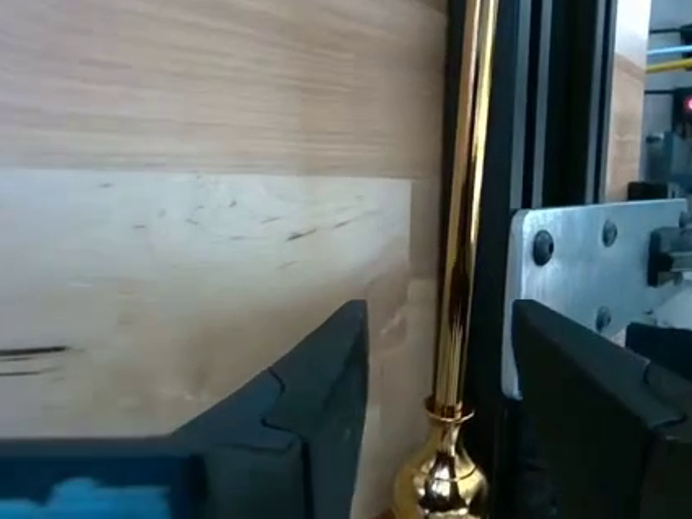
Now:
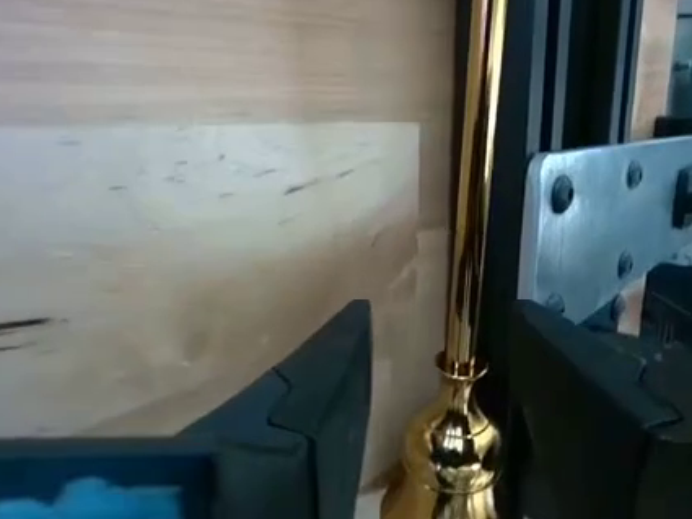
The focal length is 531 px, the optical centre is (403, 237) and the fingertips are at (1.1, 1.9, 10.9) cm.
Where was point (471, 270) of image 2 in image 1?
[459, 314]
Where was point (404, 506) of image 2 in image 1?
out of view
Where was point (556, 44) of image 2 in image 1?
[535, 112]
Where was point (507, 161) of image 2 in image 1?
[492, 216]
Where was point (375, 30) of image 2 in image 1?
[374, 95]
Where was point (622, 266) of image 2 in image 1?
[601, 319]
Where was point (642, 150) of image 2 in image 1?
[616, 211]
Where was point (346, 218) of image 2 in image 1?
[342, 265]
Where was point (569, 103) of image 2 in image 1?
[547, 166]
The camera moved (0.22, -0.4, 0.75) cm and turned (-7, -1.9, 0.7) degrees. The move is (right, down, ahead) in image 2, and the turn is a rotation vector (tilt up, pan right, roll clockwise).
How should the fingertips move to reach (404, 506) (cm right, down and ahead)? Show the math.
In image 1: out of view, so can't triangulate
Estimated depth ≈ 12.5 cm
Right of the camera = (x − centre x) × depth / focal length = (404 − 403) × 12.5 / 531 = 0.0 cm
Down from the camera = (y − centre y) × depth / focal length = (506 − 237) × 12.5 / 531 = 6.3 cm
Offset = (right, down, depth) − fingertips = (0.0, 6.3, 12.5) − (1.1, 1.9, 10.9) = (-1.1, 4.4, 1.6) cm
Between the fingers? no
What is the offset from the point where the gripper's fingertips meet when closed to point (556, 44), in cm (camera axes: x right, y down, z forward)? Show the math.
In image 1: (535, 112)
Lens distortion: small
Corrected for the turn = (535, 112) rotated by (7, 1.9, -0.7) degrees = (557, 38)
Parallax in y = 38 − 44 = -6 px, too small to triangulate
Estimated depth ≈ 12.8 cm
Right of the camera = (x − centre x) × depth / focal length = (556 − 403) × 12.8 / 531 = 3.7 cm
Down from the camera = (y − centre y) × depth / focal length = (44 − 237) × 12.8 / 531 = -4.7 cm
Offset = (right, down, depth) − fingertips = (3.7, -4.7, 12.8) − (1.1, 1.9, 10.9) = (2.6, -6.6, 1.9) cm
Between the fingers? no
